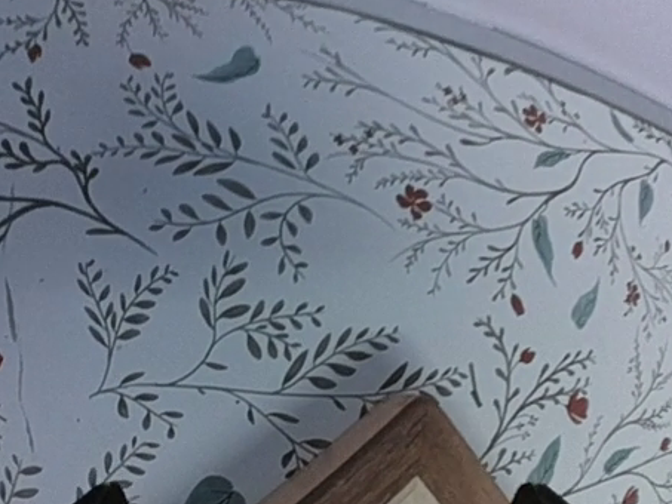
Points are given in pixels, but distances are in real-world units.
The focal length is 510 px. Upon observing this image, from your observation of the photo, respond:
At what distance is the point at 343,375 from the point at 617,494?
172mm

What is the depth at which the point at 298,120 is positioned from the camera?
0.20 meters

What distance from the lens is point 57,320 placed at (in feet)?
0.50

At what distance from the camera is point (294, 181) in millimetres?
191

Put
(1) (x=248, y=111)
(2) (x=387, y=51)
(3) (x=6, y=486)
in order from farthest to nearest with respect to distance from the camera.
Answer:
(2) (x=387, y=51) > (1) (x=248, y=111) > (3) (x=6, y=486)

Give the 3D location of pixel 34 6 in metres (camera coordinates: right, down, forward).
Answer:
(-0.124, -0.103, 0.168)

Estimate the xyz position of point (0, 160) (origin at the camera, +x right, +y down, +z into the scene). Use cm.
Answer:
(-12.2, -3.4, 15.4)

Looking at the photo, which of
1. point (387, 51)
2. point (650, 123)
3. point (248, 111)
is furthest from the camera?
point (650, 123)

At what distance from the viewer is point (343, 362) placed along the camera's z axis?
0.18 metres

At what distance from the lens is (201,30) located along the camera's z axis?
0.19m

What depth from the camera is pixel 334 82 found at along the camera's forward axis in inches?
8.13

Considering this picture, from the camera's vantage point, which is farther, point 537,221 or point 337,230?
point 537,221

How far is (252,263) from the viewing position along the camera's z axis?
7.09 inches

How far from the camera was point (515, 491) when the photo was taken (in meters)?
0.20

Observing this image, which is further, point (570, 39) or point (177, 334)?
point (570, 39)

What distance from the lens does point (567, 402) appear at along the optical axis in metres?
0.22

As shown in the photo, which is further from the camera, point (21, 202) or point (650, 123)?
point (650, 123)

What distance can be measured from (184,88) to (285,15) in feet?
0.19

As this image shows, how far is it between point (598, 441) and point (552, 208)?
120 mm

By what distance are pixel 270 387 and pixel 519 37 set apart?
0.23 meters

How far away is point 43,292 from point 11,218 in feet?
0.10

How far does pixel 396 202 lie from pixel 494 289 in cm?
5.8

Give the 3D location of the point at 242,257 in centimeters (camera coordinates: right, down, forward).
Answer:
(-3.3, 0.2, 17.9)
